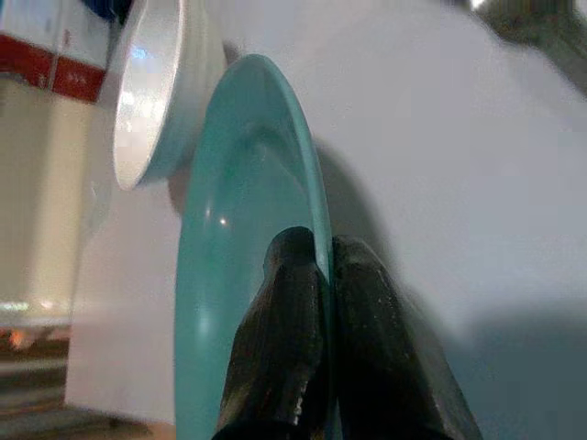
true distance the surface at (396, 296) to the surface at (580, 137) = 73 mm
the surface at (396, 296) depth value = 66 mm
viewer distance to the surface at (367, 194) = 151 mm
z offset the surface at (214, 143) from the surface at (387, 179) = 52 mm
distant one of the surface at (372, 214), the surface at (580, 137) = the surface at (372, 214)
